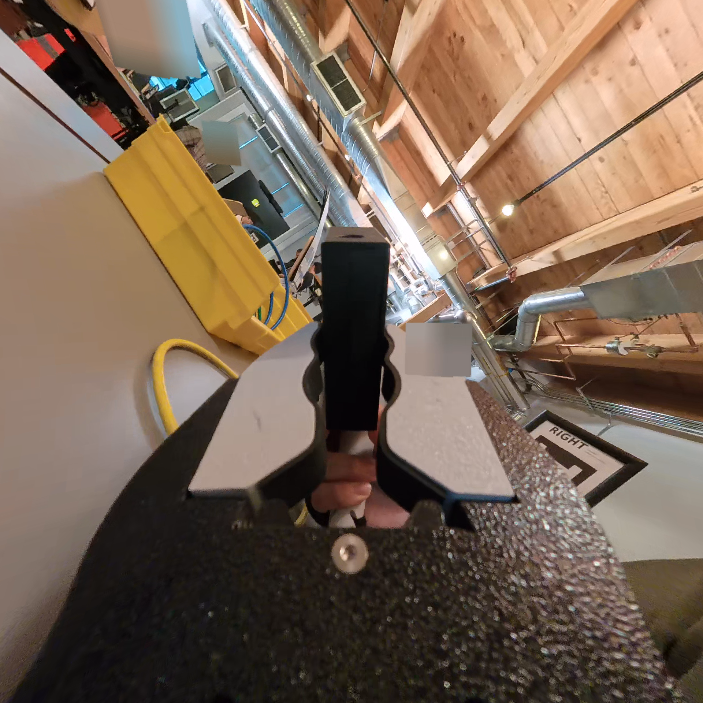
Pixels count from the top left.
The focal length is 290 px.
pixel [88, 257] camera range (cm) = 20.8
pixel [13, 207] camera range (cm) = 17.0
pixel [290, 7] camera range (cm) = 342.1
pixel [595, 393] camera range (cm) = 346.6
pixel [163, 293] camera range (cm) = 29.4
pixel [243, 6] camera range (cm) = 483.4
